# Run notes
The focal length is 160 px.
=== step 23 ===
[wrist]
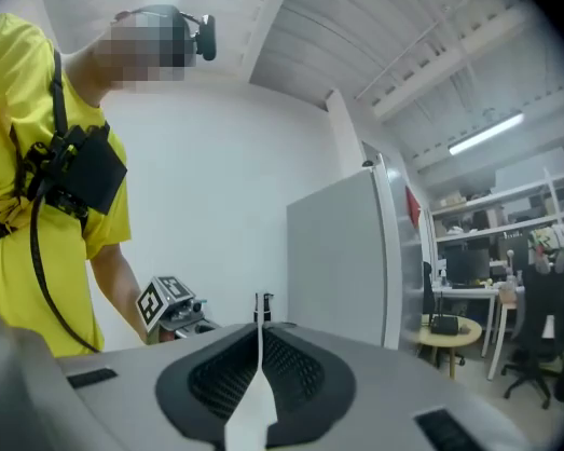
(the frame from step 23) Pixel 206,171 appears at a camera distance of 88.3 centimetres.
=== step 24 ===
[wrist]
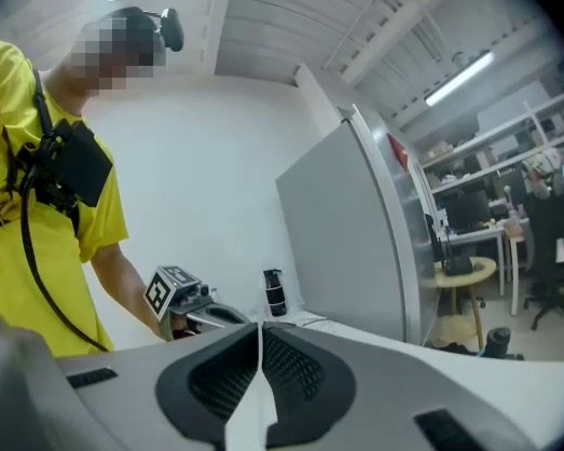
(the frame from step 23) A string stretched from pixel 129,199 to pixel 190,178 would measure 35.6 centimetres.
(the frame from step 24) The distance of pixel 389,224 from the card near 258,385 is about 58.4 centimetres.
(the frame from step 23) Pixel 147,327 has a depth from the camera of 16.4 centimetres.
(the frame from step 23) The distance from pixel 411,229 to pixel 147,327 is 82.0 centimetres.
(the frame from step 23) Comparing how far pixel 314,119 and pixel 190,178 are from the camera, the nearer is pixel 190,178.
